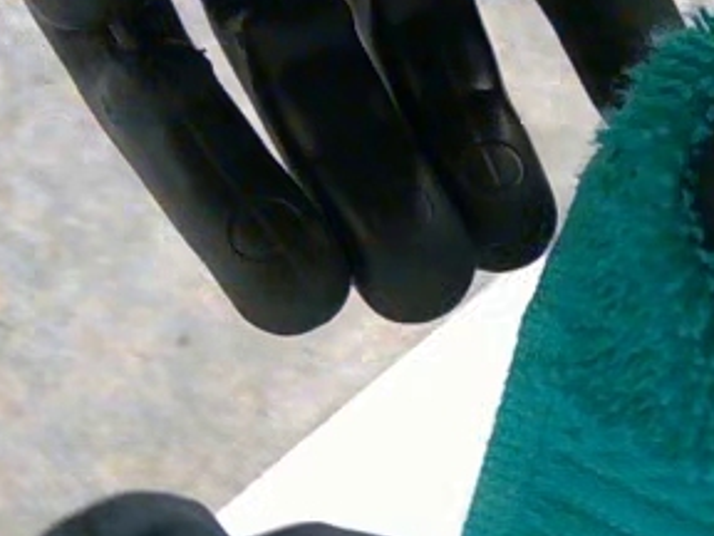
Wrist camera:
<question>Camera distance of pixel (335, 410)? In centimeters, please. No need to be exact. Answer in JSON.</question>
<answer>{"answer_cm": 64}</answer>
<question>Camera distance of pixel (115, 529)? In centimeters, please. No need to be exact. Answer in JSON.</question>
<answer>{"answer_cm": 32}</answer>
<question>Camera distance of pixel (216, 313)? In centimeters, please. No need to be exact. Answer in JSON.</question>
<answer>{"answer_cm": 61}</answer>
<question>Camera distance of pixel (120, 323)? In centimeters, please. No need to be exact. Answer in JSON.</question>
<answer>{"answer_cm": 60}</answer>
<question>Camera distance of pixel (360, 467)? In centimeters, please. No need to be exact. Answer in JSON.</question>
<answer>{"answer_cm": 56}</answer>
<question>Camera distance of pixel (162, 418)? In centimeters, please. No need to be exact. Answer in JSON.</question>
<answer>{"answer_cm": 61}</answer>
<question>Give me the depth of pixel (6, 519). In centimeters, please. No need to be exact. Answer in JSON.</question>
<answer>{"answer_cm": 60}</answer>
